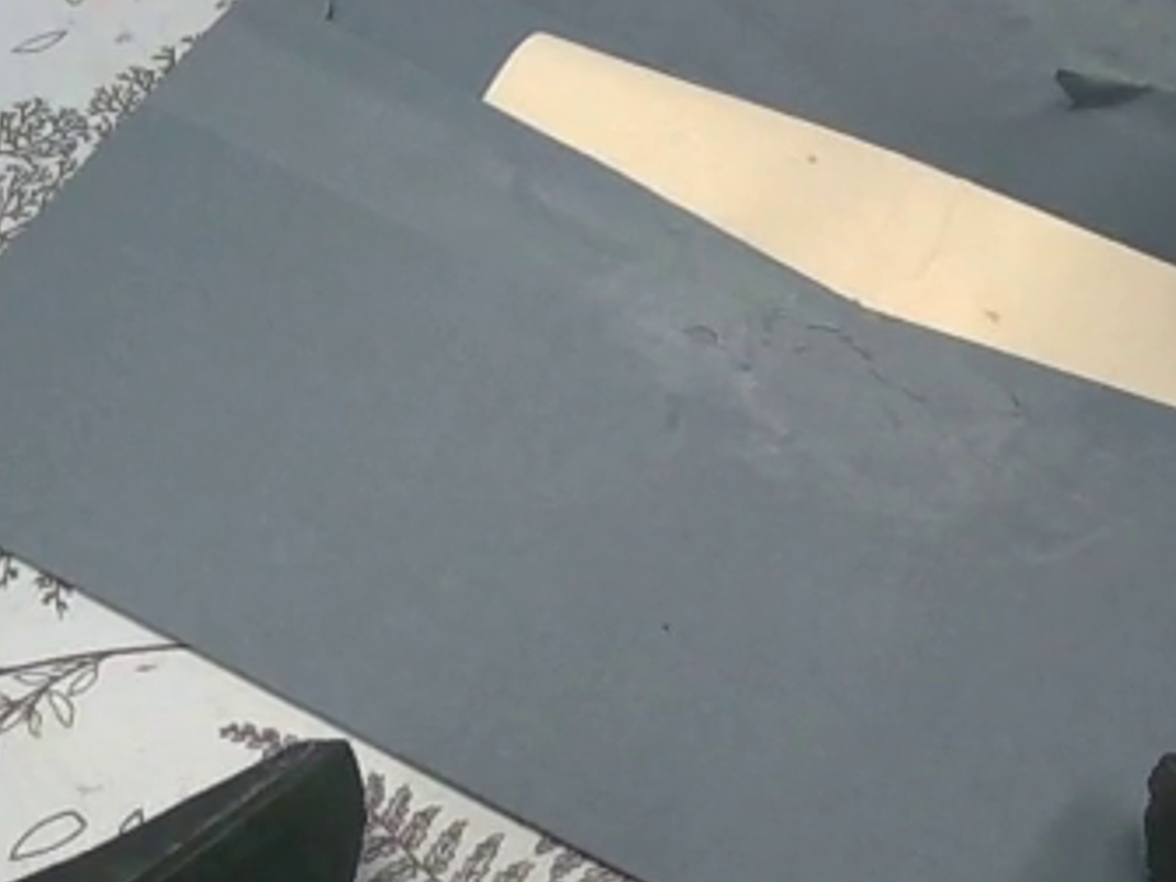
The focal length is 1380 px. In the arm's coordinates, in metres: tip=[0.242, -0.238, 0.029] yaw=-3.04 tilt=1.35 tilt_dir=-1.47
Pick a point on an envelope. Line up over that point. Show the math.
Envelope: at (803, 337)
Where the gripper would land: (748, 808)
Gap right in the picture ~ 0.007 m
Gap up in the picture ~ 0.066 m
Picture right, in the arm's axes = (cos(yaw), sin(yaw)) = (cos(-3.04), sin(-3.04)) = (-0.995, -0.101)
Picture up, in the arm's axes = (-sin(yaw), cos(yaw)) = (0.101, -0.995)
Move = gap right * picture right + gap up * picture up = 0.007 * (-0.995, -0.101) + 0.066 * (0.101, -0.995) = (0.000, -0.066) m
Goal = tip + move = (0.242, -0.238) + (0.000, -0.066) = (0.242, -0.304) m
Distance to move = sqrt(0.000**2 + (-0.066)**2) = 0.066 m
Lined up to begin with (within 0.02 m)? 0.066 >= 0.02, so no
